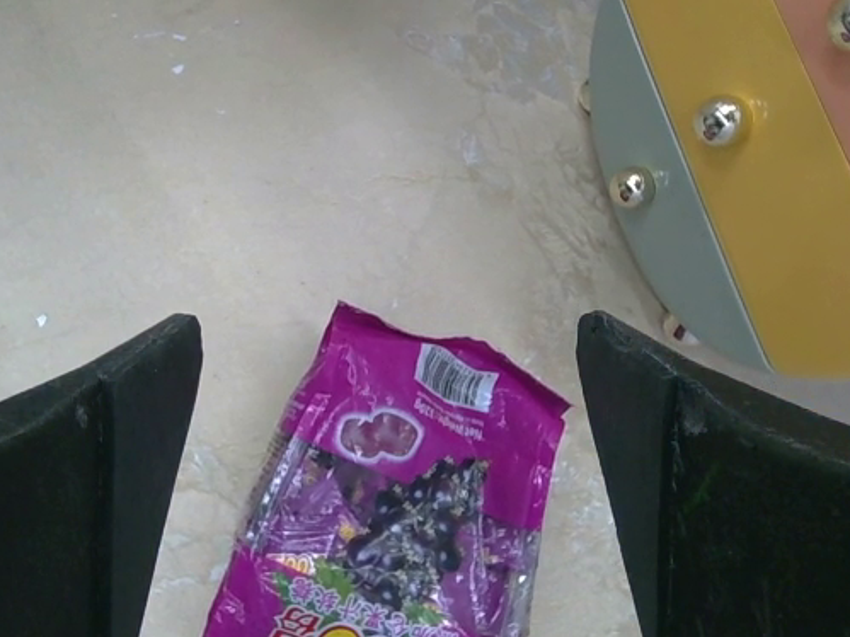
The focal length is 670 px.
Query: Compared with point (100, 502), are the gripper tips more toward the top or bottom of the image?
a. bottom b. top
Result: b
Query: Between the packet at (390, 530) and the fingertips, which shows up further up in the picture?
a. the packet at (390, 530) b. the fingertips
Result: b
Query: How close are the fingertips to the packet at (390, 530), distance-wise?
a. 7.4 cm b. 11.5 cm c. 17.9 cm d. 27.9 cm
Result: c
